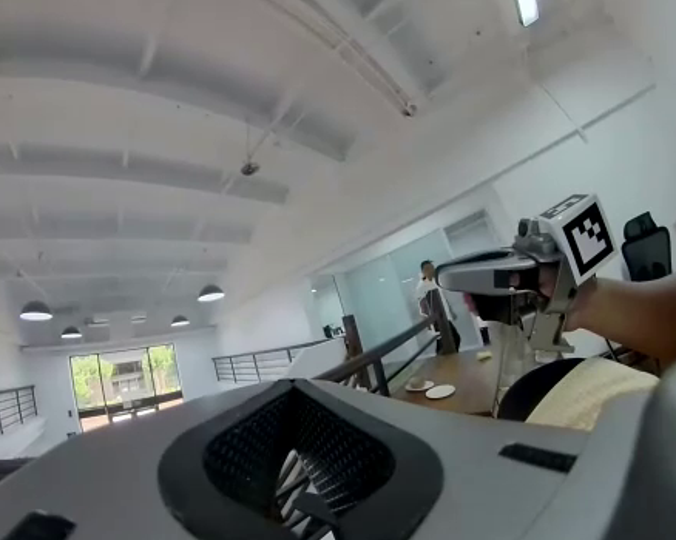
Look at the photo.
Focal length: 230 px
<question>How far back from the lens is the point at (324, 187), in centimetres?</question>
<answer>approx. 381.2 centimetres</answer>
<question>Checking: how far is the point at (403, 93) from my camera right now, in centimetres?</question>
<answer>approx. 237.7 centimetres</answer>
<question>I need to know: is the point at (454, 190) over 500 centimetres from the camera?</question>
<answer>nope</answer>
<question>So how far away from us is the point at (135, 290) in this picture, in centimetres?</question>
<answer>approx. 469.0 centimetres</answer>
